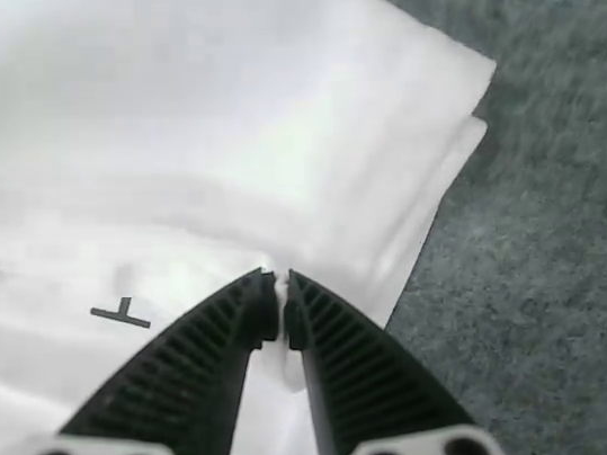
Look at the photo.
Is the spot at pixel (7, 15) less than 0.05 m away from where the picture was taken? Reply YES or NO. NO
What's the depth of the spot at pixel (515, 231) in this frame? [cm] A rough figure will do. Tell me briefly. The range from the camera to the spot at pixel (515, 231) is 15 cm.
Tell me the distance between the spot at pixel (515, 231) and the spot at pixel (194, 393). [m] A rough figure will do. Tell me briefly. The spot at pixel (515, 231) and the spot at pixel (194, 393) are 0.10 m apart.
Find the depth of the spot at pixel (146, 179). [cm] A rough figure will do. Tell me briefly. The distance from the camera to the spot at pixel (146, 179) is 14 cm.
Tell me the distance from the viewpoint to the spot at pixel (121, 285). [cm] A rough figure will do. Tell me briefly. From the viewpoint of this photo, the spot at pixel (121, 285) is 15 cm away.
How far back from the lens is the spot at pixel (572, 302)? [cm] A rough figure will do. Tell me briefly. The spot at pixel (572, 302) is at a depth of 15 cm.
